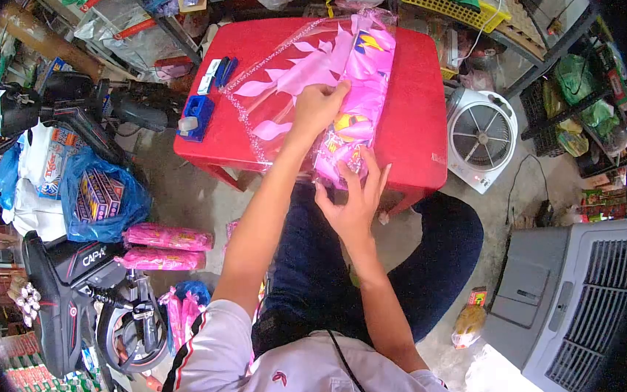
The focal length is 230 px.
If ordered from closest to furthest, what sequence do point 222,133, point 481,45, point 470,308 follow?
point 222,133 < point 481,45 < point 470,308

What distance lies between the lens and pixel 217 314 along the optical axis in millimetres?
242

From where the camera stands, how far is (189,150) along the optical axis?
1.531 feet

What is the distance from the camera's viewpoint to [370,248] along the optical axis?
1.295 ft

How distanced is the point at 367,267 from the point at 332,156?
202 mm

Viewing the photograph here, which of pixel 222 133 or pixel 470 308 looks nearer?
pixel 222 133

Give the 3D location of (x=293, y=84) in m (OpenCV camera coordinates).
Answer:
(-0.039, -0.230, 0.424)

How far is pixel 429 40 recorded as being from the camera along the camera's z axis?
43.1 centimetres

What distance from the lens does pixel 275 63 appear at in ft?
1.54

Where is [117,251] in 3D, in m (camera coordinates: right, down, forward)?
(-0.697, 0.210, 0.566)

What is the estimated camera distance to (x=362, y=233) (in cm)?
38.1

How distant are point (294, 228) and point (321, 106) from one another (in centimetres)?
36.8

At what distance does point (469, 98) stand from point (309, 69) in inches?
25.04

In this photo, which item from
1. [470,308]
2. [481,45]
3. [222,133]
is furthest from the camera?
[470,308]

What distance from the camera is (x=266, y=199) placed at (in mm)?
333

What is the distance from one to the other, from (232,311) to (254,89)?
1.442 feet

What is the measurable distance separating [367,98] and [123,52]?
146.1cm

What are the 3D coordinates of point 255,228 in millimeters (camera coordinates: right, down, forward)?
(-87, 49, 332)

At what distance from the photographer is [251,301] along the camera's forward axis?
0.32 m

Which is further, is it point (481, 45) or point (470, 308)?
point (470, 308)

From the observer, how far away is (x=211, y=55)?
18.55 inches

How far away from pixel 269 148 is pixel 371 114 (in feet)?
0.69
